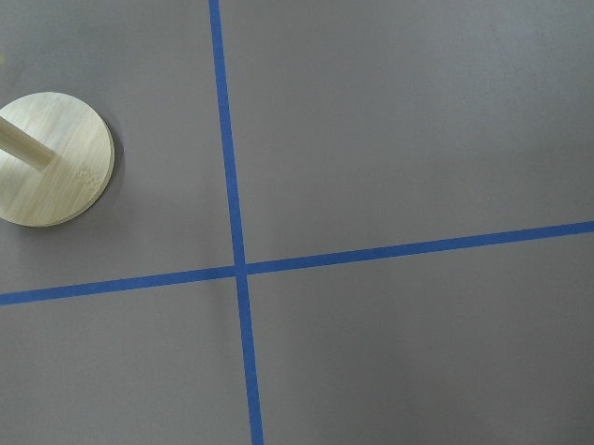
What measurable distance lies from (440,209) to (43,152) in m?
0.36

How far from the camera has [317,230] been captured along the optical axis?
0.40 metres

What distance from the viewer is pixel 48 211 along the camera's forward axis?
384 millimetres

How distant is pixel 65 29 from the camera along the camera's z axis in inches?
16.94

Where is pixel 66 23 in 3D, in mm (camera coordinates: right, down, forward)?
(-228, -196, 431)

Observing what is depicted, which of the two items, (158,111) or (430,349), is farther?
(158,111)

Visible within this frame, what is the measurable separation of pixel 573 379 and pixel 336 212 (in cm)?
25.5

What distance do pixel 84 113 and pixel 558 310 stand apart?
464 mm

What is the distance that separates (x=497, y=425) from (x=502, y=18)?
388 mm

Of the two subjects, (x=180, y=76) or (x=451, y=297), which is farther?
(x=180, y=76)

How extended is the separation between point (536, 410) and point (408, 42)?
0.36 m

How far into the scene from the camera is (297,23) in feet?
1.42

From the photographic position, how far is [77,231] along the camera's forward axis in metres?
0.40

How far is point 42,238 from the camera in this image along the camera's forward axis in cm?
39.4

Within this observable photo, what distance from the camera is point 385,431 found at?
14.58 inches

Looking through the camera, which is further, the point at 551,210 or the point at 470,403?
the point at 551,210

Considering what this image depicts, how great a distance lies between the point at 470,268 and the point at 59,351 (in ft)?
1.22

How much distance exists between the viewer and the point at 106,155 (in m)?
0.39

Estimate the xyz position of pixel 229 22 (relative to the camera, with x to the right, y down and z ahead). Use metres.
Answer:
(-0.067, -0.198, 0.433)

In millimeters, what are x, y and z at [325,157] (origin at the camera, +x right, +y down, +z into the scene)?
(26, -61, 411)

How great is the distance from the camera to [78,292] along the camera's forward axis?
38.6 cm
